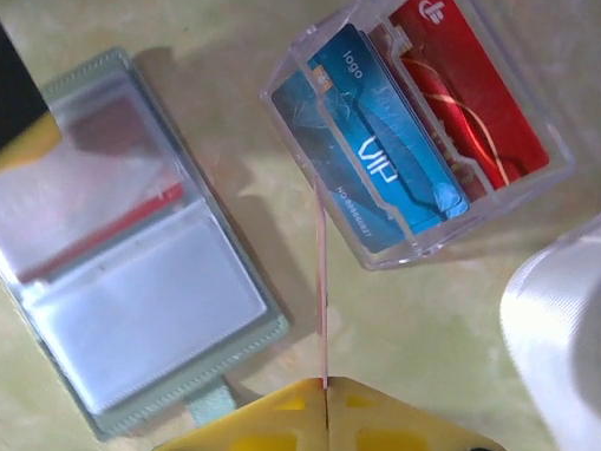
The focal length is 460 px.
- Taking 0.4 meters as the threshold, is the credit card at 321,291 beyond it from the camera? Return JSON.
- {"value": false}
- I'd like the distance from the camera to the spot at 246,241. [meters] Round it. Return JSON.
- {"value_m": 0.23}
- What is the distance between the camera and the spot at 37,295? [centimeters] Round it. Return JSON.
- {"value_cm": 21}
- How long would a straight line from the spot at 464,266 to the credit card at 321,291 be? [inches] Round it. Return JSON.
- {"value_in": 3}
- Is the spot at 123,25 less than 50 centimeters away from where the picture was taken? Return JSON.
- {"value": true}
